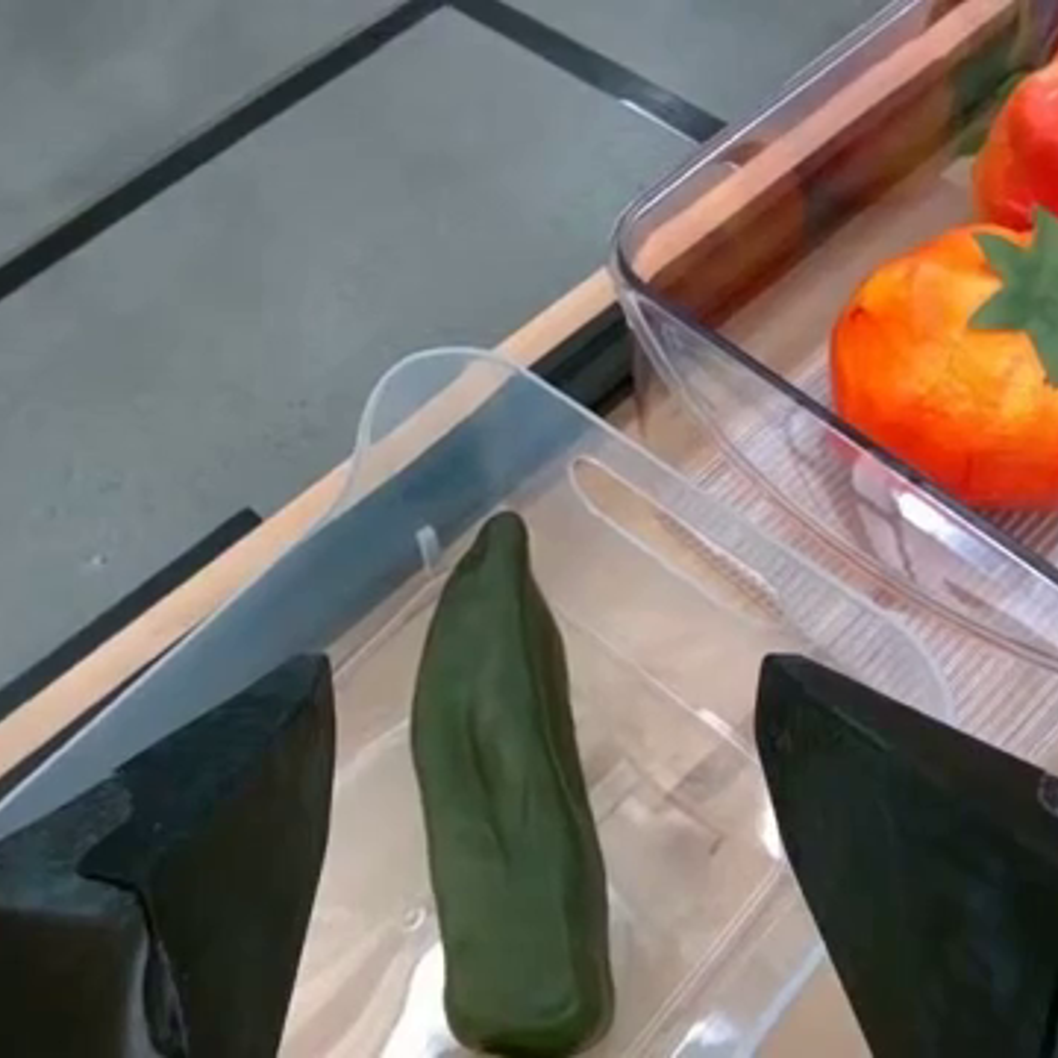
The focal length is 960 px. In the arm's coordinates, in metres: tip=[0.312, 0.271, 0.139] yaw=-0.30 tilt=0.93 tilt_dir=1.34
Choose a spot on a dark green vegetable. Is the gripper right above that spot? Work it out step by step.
Dark green vegetable: at (509, 794)
Spot straight below the gripper: (557, 906)
Offset right in the picture ≈ -0.009 m
Offset up in the picture ≈ 0.025 m
Picture right, in the arm's axes = (cos(yaw), sin(yaw)) = (cos(-0.30), sin(-0.30)) = (0.955, -0.296)
Picture up, in the arm's axes = (-sin(yaw), cos(yaw)) = (0.296, 0.955)
Move = offset right · picture right + offset up · picture up = -0.009 · (0.955, -0.296) + 0.025 · (0.296, 0.955) = (-0.001, 0.027) m
Target = tip + move = (0.312, 0.271) + (-0.001, 0.027) = (0.311, 0.298) m
Length of the move = √((-0.001)² + 0.027²) = 0.027 m
Lined up (within 0.02 m)? 0.027 ≥ 0.02, so no
